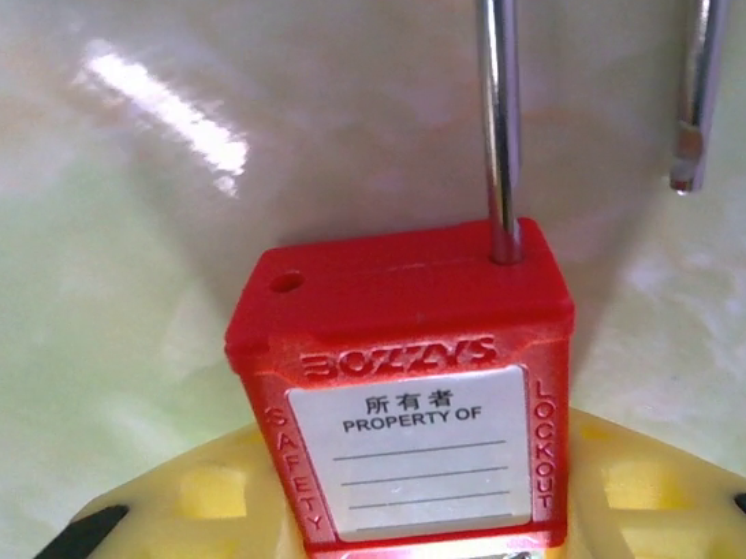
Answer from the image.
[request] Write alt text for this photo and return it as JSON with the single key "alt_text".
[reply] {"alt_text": "An open red safety lockout padlock with a white property label, between yellow gripper fingers above a shiny marbled surface."}
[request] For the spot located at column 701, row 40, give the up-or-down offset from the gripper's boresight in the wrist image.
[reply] 6.6 centimetres up
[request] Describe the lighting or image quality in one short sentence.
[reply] The image is slightly soft and grainy, with a bright glare reflecting off the glossy surface at the upper left.
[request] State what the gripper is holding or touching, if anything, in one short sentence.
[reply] The yellow gripper appears to be holding a red safety lockout padlock with its shackle open.
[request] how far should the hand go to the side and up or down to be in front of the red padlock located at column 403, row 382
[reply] 0.4 centimetres left, 3.0 centimetres up
